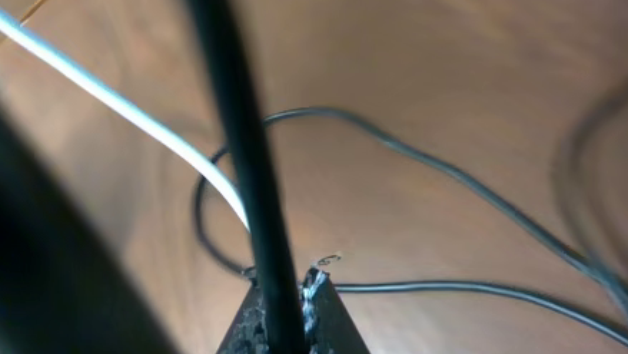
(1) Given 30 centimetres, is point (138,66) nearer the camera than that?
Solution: no
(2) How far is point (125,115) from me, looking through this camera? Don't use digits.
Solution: forty-five centimetres
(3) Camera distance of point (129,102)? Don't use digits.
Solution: forty-five centimetres
